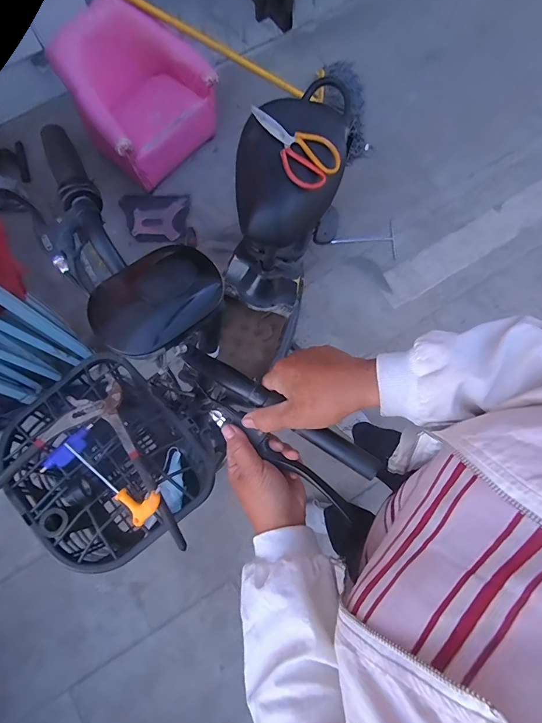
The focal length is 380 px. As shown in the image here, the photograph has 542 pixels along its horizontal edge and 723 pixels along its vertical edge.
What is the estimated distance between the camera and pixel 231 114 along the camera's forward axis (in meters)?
1.877

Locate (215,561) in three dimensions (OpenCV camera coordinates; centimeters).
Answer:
(-19.5, 70.7, 130.2)

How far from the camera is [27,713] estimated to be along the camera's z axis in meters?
1.172

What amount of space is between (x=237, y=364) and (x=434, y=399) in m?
1.013

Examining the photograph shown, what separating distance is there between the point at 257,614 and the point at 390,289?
140.5 centimetres

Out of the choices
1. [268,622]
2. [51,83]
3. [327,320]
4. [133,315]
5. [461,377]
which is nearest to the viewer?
[461,377]

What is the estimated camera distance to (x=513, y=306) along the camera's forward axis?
160.3cm

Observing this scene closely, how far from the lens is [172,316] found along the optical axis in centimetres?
41.6

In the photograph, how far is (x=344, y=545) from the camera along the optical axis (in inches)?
47.38

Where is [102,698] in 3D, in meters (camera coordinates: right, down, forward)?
(-0.512, 1.025, 1.106)

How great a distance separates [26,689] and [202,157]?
2.102 m

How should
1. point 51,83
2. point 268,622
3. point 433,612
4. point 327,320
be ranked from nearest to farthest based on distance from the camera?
point 433,612 → point 268,622 → point 327,320 → point 51,83

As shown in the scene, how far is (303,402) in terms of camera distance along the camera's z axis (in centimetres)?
33.7

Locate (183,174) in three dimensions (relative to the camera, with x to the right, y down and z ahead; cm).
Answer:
(-38.2, -81.8, 172.2)

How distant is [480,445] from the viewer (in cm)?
24.8

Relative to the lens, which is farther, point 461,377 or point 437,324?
point 437,324

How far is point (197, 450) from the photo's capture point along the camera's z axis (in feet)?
2.079

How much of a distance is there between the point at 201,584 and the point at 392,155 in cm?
187.9

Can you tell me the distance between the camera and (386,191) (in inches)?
65.65

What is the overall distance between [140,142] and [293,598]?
165.6 centimetres

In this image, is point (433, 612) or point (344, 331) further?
point (344, 331)

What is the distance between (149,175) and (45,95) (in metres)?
0.704

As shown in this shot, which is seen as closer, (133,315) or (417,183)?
(133,315)
